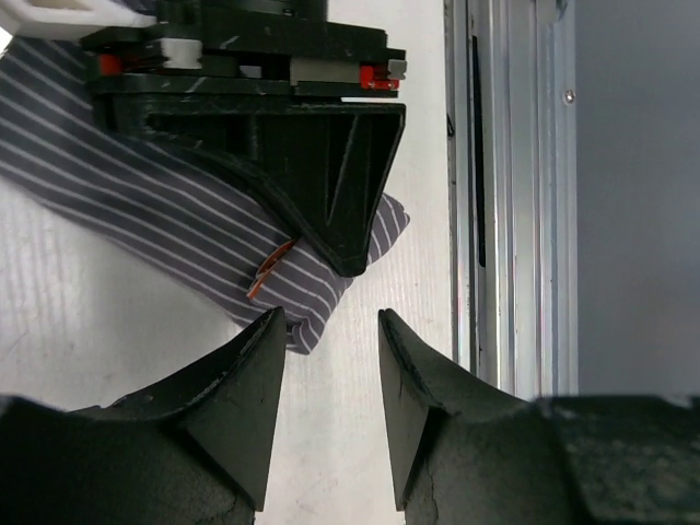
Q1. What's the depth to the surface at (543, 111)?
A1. The depth is 12.4 in.

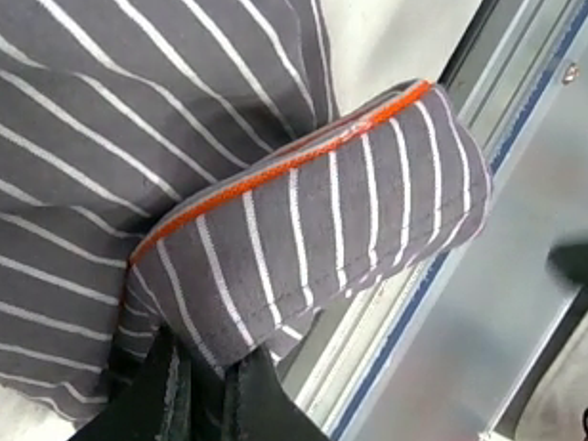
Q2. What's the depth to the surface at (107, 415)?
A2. The depth is 3.7 in.

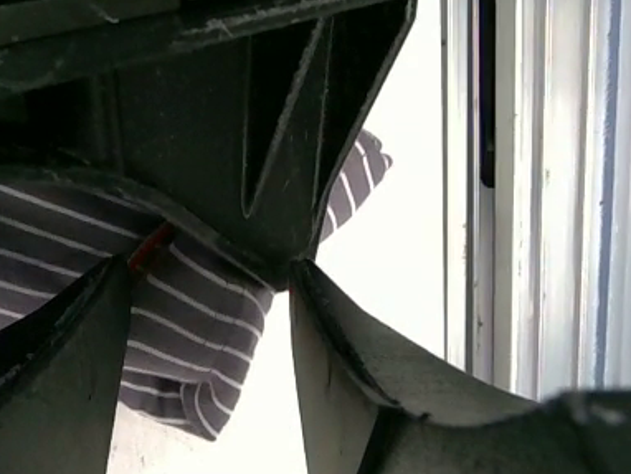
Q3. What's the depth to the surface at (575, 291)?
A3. The depth is 11.9 in.

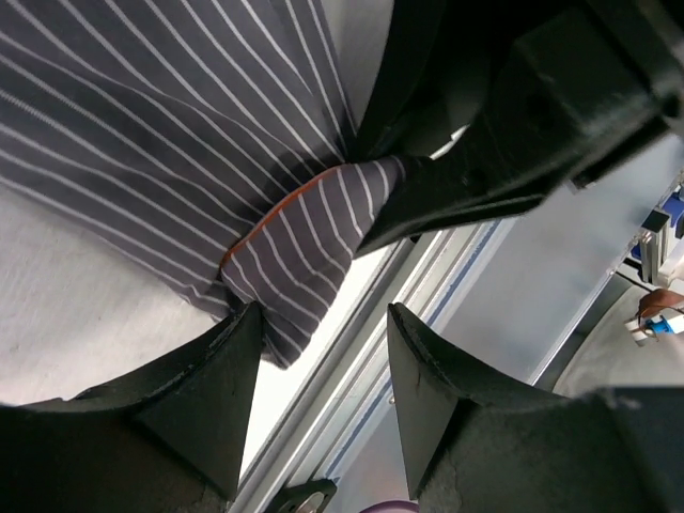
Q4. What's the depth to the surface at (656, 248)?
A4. The depth is 27.7 in.

